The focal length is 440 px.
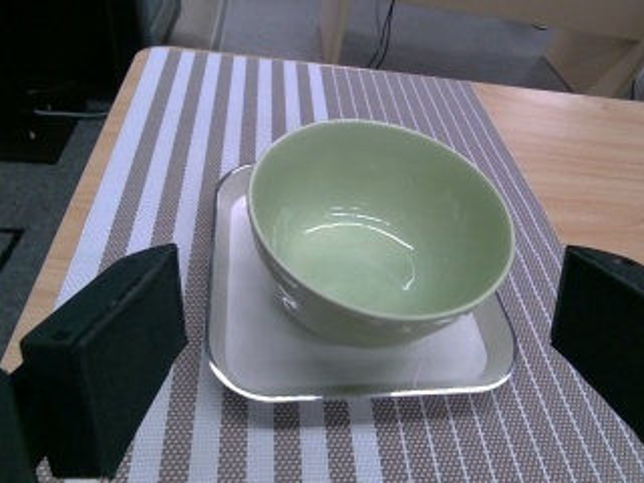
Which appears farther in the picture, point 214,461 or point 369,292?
point 369,292

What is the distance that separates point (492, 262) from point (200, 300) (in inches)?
5.61

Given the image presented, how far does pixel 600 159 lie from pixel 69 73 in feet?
4.624

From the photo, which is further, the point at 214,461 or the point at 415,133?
the point at 415,133

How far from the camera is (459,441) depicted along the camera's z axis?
196mm

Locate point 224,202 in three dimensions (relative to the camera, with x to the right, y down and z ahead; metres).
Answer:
(-0.057, -0.023, 0.257)

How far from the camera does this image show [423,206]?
239 millimetres

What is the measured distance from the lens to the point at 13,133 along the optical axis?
1.168 m

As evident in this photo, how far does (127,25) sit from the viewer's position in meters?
1.149

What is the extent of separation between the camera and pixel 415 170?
236mm

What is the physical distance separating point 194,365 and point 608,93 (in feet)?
6.784

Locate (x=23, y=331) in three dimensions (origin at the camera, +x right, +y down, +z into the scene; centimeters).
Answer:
(-13.6, 4.1, 20.0)

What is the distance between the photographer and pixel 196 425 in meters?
0.185

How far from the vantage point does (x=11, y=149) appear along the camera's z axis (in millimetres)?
1128

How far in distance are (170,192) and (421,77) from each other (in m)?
0.273

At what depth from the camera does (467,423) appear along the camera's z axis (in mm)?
202
